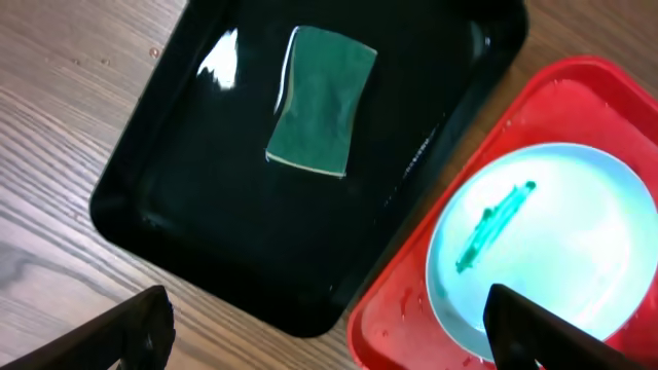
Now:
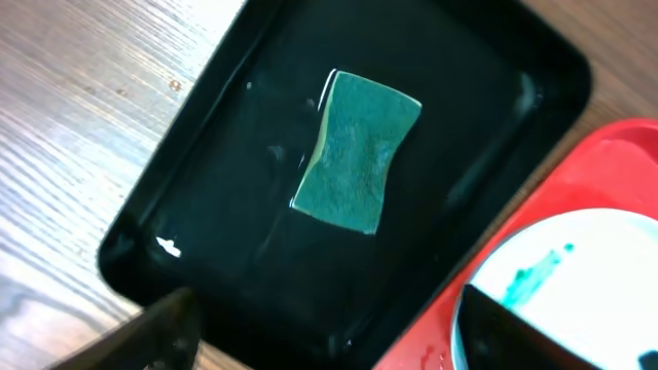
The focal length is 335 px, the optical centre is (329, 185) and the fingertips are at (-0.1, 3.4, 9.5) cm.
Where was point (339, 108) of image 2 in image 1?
[301, 60]
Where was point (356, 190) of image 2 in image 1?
[322, 136]
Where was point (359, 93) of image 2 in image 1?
[318, 44]
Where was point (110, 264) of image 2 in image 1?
[103, 217]
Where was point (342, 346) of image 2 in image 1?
[326, 292]
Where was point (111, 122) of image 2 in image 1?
[97, 91]
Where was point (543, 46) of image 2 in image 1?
out of view
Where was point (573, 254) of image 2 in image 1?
[535, 188]
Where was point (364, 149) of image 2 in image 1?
[327, 97]
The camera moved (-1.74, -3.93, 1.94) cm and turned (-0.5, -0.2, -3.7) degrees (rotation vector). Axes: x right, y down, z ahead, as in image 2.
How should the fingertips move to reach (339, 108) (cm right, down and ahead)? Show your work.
Same point in image 1: (301, 60)
Lens distortion: small
Without the rotation = (301, 60) rotated by (0.5, 0.2, 3.7) degrees = (310, 55)
Shift in y = 55 - 108 = -53 px
Pixels from centre = 55 - 185 = -130 px
Depth = (focal length * move down - pixels from centre * move ahead) / shift = (335 * (-3.93) - (-130) * 1.94) / (-53) = (-1316.55 - (-252.2)) / (-53) = -1064.35 / (-53) = 20.1 cm
Right of the camera = (x - centre x) * depth / focal length = (339 - 329) * 20.1 / 335 = 0.6 cm
Down from the camera = (y - centre y) * depth / focal length = (108 - 185) * 20.1 / 335 = -4.6 cm
Offset = (right, down, depth) - fingertips = (0.6, -4.6, 20.1) - (-0.1, 3.4, 9.5) = (0.7, -8.0, 10.6) cm
If I closed now, would that point be between the fingertips? no
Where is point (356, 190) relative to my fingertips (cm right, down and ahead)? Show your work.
Same point in image 1: (322, 136)
Lens distortion: small
Without the rotation = (322, 136) rotated by (0.5, 0.2, 3.7) degrees = (326, 133)
Shift in y = 133 - 190 = -57 px
Pixels from centre = 133 - 185 = -52 px
Depth = (focal length * move down - pixels from centre * move ahead) / shift = (335 * (-3.93) - (-52) * 1.94) / (-57) = (-1316.55 - (-100.88)) / (-57) = -1215.67 / (-57) = 21.3 cm
Right of the camera = (x - centre x) * depth / focal length = (356 - 329) * 21.3 / 335 = 1.7 cm
Down from the camera = (y - centre y) * depth / focal length = (190 - 185) * 21.3 / 335 = 0.3 cm
Offset = (right, down, depth) - fingertips = (1.7, 0.3, 21.3) - (-0.1, 3.4, 9.5) = (1.8, -3.1, 11.8) cm
If I closed now, would that point be between the fingertips? no
